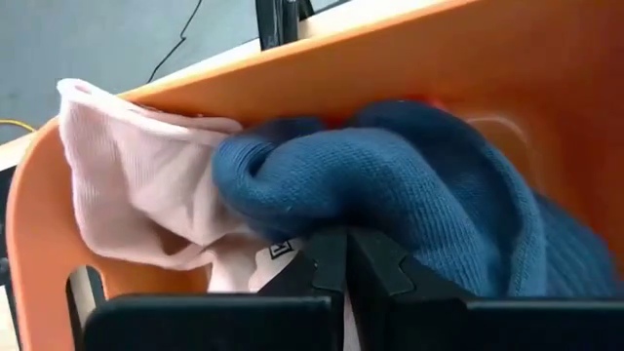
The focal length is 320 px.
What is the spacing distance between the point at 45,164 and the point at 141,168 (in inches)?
1.25

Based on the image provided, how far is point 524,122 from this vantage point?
0.135 m

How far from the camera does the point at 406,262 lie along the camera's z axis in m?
0.070

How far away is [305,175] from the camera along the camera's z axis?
8.9 cm

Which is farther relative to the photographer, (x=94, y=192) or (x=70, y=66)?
(x=70, y=66)

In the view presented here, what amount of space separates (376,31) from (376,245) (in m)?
0.055

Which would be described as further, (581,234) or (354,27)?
(581,234)

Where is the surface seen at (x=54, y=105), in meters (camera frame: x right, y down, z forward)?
(-1.055, -0.295, 1.265)

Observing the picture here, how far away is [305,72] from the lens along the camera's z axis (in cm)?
9.3

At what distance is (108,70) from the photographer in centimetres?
121.5

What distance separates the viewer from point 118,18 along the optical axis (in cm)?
121.3

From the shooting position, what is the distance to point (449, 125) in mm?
107

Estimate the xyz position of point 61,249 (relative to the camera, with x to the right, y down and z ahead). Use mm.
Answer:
(-91, 25, 112)

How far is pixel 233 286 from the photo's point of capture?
0.411 feet

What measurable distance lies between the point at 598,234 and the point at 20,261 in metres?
0.204

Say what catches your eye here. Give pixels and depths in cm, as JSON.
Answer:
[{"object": "pale pink cloth", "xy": [136, 195], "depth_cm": 11.2}, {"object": "blue knit cloth", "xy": [331, 222], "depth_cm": 9.6}]

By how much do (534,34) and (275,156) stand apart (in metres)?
0.082

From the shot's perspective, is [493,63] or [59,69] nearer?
[493,63]
